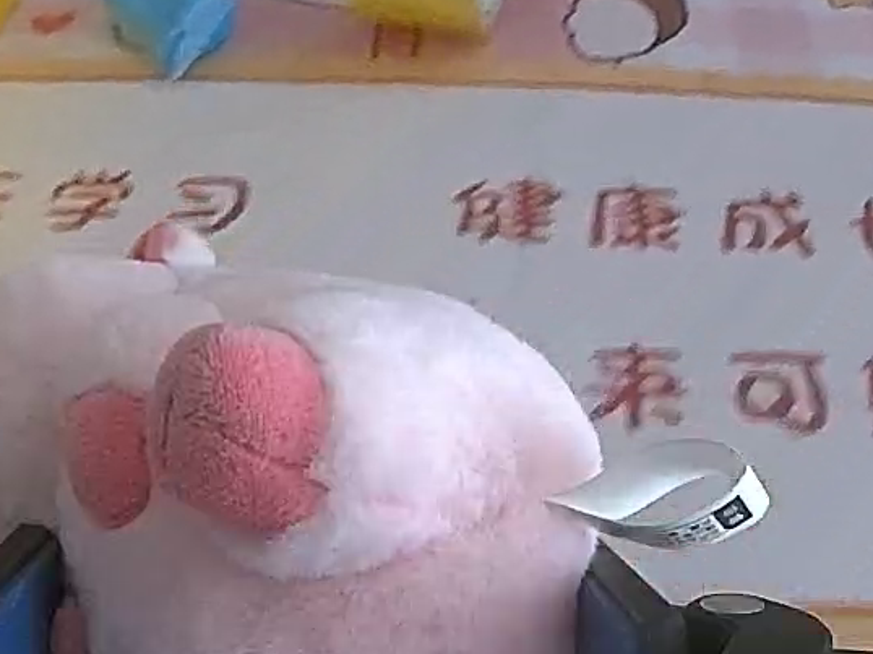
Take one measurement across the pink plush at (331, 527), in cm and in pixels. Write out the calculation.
Real size ≈ 5.5 cm
Endpoints: (73, 611), (598, 441)
Apparent size = √((598 - 73)² + (611 - 441)²) = 552 px
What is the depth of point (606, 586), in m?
0.107
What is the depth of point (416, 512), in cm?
10.7
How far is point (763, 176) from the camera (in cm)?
33.1
